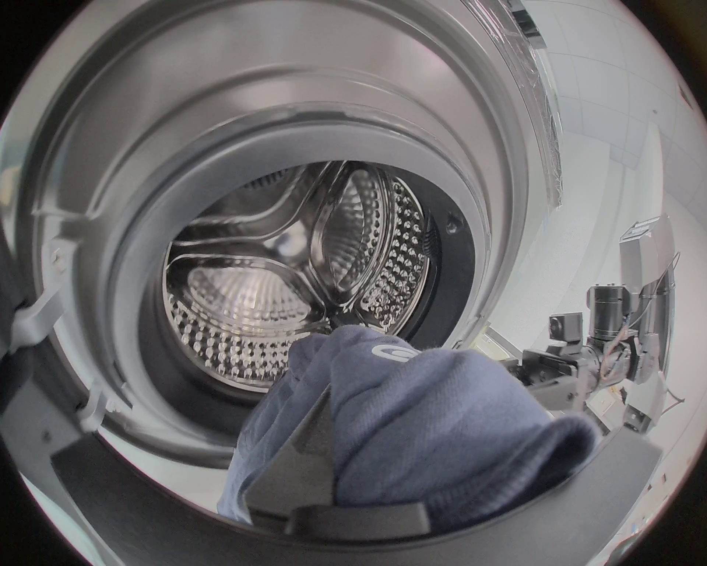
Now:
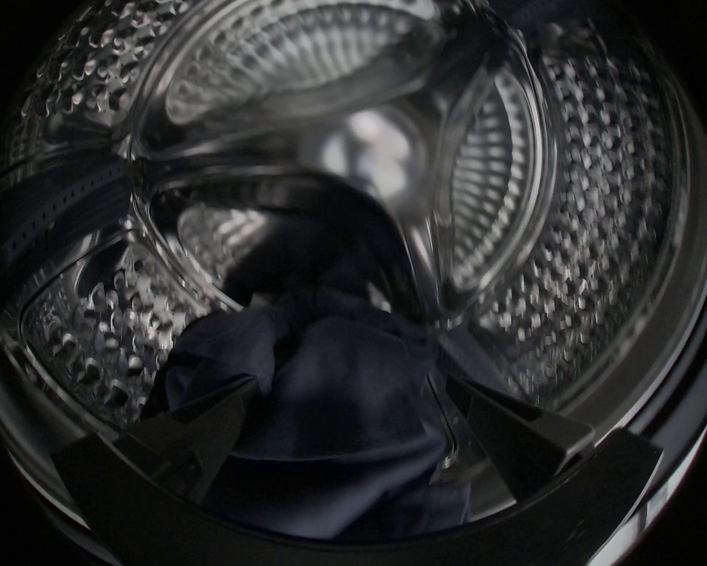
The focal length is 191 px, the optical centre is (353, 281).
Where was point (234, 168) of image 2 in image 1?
[224, 253]
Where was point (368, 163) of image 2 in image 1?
[282, 248]
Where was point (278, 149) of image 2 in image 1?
[244, 246]
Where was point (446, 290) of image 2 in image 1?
[333, 292]
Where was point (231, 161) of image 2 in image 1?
[222, 250]
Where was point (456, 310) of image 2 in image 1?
[340, 301]
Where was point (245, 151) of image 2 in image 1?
[229, 246]
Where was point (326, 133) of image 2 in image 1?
[264, 239]
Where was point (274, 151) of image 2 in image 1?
[242, 247]
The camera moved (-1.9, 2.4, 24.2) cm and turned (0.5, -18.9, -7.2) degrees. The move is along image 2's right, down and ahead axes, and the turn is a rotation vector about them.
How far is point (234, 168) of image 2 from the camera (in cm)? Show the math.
In image 1: (224, 253)
Lens distortion: too large to triangulate
Estimated depth ≈ 13.0 cm
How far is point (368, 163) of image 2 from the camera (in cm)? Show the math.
In image 1: (282, 248)
Lens distortion: too large to triangulate
Estimated depth ≈ 13.6 cm
